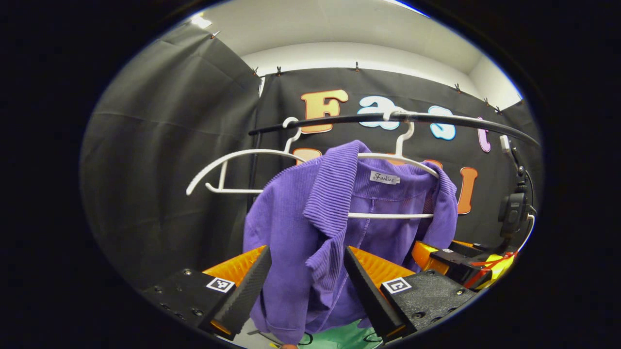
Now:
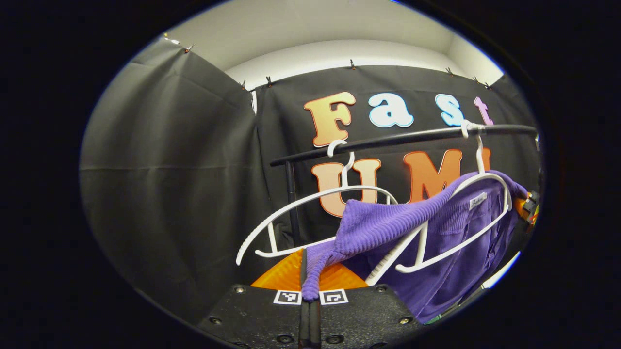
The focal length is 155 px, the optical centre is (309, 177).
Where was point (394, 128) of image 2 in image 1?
[377, 128]
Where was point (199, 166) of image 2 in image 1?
[197, 129]
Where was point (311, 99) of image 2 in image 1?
[309, 91]
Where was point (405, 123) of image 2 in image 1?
[390, 127]
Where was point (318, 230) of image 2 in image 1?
hidden
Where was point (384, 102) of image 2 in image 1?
[375, 104]
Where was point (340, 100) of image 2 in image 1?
[334, 96]
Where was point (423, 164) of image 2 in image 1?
hidden
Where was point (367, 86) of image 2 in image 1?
[364, 88]
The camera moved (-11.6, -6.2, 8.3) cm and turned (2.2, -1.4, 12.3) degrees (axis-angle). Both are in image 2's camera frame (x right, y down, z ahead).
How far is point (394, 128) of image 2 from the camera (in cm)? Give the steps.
In image 1: (377, 128)
Lens distortion: too large to triangulate
Estimated depth ≈ 65.8 cm
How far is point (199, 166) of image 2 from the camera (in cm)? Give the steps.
In image 1: (197, 129)
Lens distortion: too large to triangulate
Estimated depth ≈ 45.2 cm
